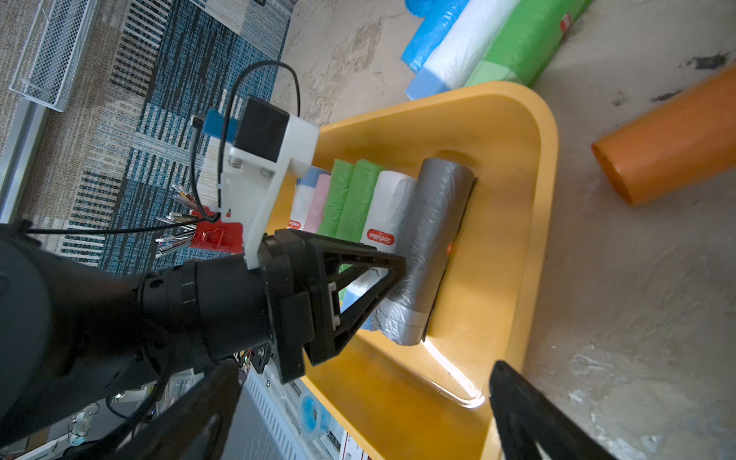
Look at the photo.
What's the z-distance of the blue roll located at (412,61) from the camera?
=> 27.3 centimetres
What's the z-distance of the white roll located at (453,59) from the camera?
=> 23.9 centimetres
What would it take, sideways and vertically, for the arm to point at the blue roll located at (412,61)?
=> right: 5.0 centimetres and up: 11.4 centimetres
What two moves in the plane normal to the approach direction would put the TCP in line with the white roll located at (453,59)?
=> right: 8.2 centimetres and up: 11.2 centimetres
